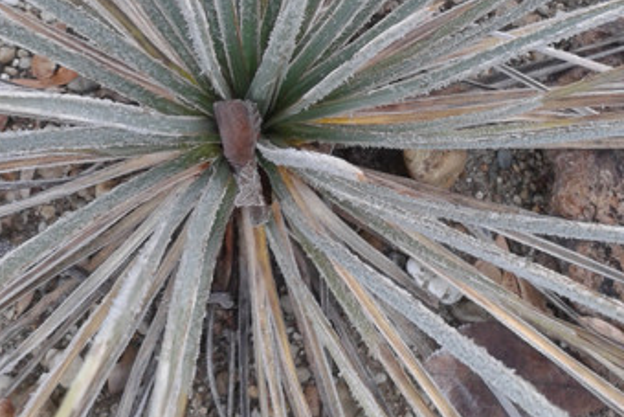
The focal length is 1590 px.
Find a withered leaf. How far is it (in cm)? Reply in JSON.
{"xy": [516, 360], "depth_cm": 64.1}
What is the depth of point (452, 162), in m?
0.658
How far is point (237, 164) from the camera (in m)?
0.572
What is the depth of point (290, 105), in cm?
59.2
